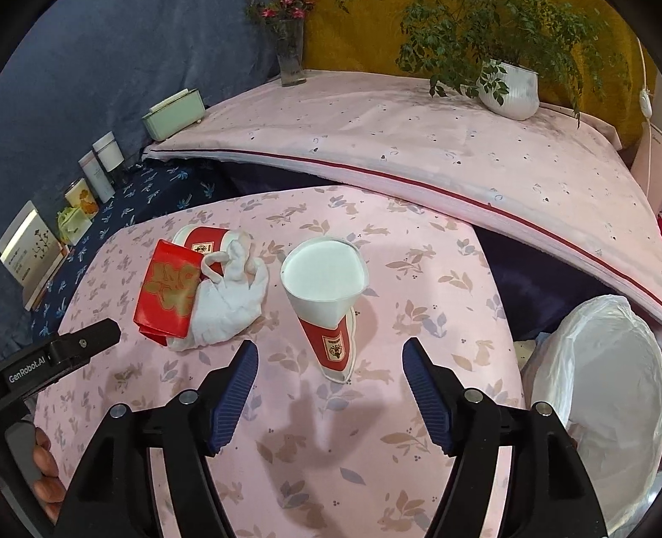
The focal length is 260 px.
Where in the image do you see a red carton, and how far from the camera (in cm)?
(170, 286), 20.9 cm

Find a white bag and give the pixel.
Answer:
[603, 375]

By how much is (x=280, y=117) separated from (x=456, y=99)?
1.426ft

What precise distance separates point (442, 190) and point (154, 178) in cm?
75.0

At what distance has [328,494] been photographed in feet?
0.427

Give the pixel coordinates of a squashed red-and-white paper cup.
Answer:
(328, 299)

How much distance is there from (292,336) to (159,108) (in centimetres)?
78.9

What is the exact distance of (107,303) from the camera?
0.286m

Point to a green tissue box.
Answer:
(172, 113)

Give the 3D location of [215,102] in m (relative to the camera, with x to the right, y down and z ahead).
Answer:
(-0.452, -0.666, 0.811)

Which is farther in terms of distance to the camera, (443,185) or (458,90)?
(458,90)

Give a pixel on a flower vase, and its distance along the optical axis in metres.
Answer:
(290, 58), 0.737 metres

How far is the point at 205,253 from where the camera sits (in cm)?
24.7

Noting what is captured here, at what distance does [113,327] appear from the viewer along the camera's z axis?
0.132m

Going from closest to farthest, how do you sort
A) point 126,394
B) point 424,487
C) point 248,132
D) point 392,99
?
point 424,487
point 126,394
point 248,132
point 392,99

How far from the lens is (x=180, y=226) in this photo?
35.5 centimetres

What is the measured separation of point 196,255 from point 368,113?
412 mm

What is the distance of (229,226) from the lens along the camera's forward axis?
326 mm

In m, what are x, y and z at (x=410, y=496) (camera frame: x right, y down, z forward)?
(0.055, 0.153, 0.120)

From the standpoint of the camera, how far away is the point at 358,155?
0.318m

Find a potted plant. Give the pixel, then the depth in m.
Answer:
(510, 87), 0.359 m

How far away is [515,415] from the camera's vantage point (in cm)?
6.4

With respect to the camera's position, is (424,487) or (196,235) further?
(196,235)
